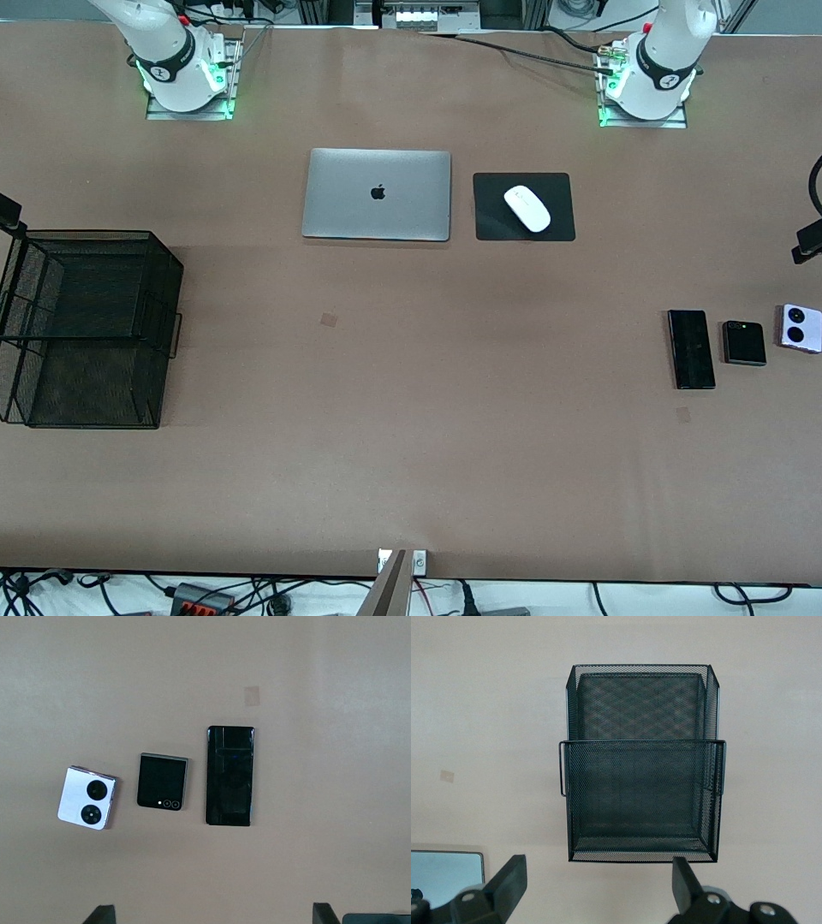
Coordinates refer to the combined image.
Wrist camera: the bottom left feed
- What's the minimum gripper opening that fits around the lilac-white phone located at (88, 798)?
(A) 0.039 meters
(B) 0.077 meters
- B
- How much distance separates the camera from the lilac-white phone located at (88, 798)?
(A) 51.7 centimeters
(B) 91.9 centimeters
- A
